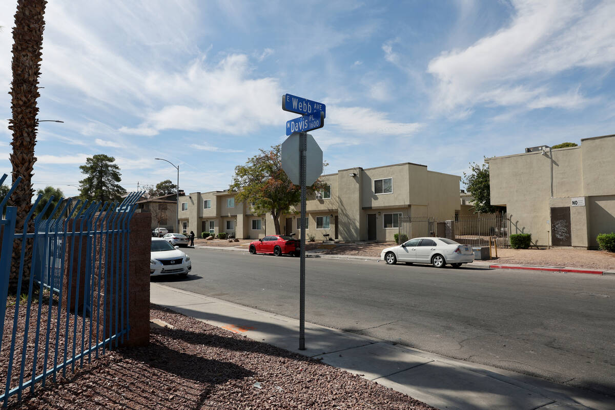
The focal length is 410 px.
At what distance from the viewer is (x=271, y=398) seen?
3.95 meters

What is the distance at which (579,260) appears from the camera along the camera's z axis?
725 inches

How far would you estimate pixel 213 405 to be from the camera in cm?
375

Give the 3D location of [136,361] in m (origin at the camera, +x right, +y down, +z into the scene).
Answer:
(-1.96, 1.80, 4.73)

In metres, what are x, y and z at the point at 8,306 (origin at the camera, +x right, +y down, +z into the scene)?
(-5.32, 1.80, 7.33)

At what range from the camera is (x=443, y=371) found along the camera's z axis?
497 cm

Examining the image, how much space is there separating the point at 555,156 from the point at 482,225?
19.4ft

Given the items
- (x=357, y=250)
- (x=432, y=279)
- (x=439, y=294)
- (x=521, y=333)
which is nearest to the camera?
(x=521, y=333)

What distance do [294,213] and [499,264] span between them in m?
23.0

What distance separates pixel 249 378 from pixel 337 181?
3314 centimetres

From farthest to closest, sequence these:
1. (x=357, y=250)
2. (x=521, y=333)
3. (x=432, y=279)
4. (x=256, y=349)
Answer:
(x=357, y=250)
(x=432, y=279)
(x=521, y=333)
(x=256, y=349)

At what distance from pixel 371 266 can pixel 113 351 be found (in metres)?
15.3

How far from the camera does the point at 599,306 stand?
8.88 metres

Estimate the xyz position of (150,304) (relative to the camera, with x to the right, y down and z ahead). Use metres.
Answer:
(-3.54, 2.25, 9.30)

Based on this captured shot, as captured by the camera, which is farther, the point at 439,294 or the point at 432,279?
the point at 432,279

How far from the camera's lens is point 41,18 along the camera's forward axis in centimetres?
921

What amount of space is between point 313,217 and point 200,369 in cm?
3557

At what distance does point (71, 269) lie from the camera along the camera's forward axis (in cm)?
418

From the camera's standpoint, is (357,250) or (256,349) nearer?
(256,349)

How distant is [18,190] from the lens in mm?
9219

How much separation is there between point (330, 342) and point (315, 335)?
47 centimetres

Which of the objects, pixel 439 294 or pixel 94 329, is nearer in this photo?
pixel 94 329

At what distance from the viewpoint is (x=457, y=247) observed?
59.2 ft
